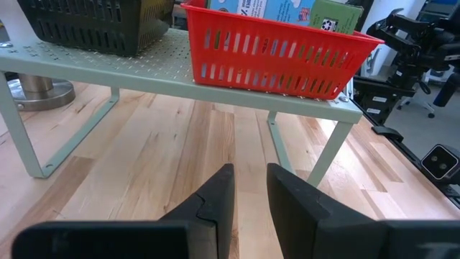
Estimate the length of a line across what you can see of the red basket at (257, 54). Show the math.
Actual span ≈ 13.4 cm
Edges: (190, 39), (354, 73)
Apparent span = √((354 - 190)² + (73 - 39)²) = 167 px
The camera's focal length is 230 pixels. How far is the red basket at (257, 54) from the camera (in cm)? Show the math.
Distance = focal length × actual span / apparent span = 230 × 13.4 / 167 = 18.5 cm
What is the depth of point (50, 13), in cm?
19.8
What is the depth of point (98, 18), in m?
0.199
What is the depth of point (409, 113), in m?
3.190
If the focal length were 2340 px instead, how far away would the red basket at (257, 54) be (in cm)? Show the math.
Distance = focal length × actual span / apparent span = 2340 × 13.4 / 167 = 187.8 cm
